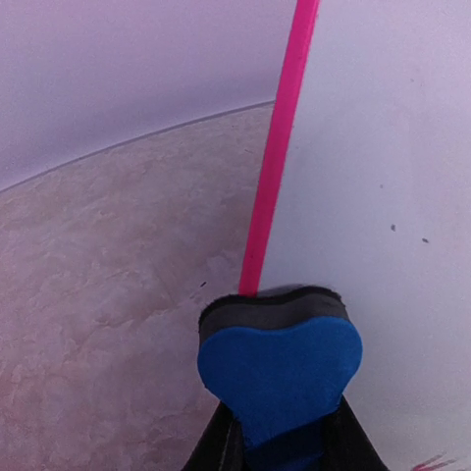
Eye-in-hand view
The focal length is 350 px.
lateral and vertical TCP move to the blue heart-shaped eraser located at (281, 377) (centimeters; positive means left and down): +0, -2
